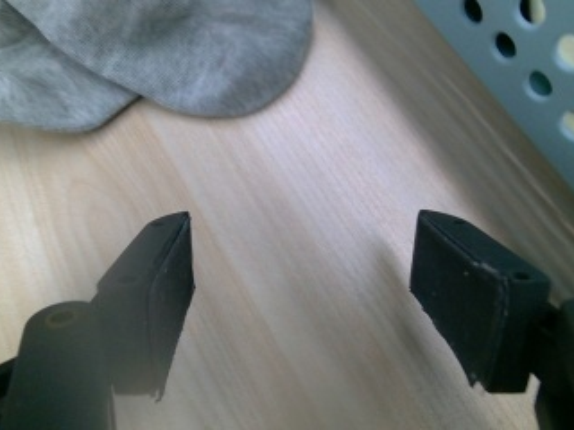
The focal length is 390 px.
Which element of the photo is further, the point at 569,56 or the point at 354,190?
the point at 354,190

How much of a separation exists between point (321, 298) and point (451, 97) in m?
0.084

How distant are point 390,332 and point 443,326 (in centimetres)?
4.1

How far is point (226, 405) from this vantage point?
124 millimetres

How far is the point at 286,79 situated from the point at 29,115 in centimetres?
9.3

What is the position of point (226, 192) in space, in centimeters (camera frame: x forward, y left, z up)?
(14.0, 2.2, 0.8)

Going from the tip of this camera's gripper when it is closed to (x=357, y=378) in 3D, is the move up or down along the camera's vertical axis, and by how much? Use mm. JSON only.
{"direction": "down", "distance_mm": 45}

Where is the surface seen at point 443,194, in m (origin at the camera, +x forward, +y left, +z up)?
(0.133, -0.052, 0.007)

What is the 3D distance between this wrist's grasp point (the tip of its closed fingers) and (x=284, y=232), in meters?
0.023

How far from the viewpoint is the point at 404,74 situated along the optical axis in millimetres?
143

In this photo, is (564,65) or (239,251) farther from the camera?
(239,251)

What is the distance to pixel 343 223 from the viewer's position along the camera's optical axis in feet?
0.440

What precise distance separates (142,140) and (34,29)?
65mm

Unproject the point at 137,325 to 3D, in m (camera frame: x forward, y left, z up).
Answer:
(0.067, 0.026, -0.019)

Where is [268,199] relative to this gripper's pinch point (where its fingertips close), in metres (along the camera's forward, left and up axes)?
(0.025, 0.010, 0.012)

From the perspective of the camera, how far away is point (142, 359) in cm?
6.8

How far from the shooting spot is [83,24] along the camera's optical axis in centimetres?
13.2

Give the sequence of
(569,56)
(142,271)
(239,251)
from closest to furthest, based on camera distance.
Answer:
1. (142,271)
2. (569,56)
3. (239,251)

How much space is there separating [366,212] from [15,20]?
0.507ft

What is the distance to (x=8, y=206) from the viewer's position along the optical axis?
145 mm

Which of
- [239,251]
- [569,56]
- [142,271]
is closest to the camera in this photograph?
[142,271]

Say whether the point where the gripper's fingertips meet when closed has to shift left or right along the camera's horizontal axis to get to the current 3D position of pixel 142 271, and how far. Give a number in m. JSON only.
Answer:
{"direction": "left", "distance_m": 0.030}

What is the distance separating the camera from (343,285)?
13.0 cm

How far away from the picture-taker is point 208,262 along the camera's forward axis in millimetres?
135

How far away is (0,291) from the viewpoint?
0.139 metres

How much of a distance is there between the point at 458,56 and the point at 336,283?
9.3 centimetres
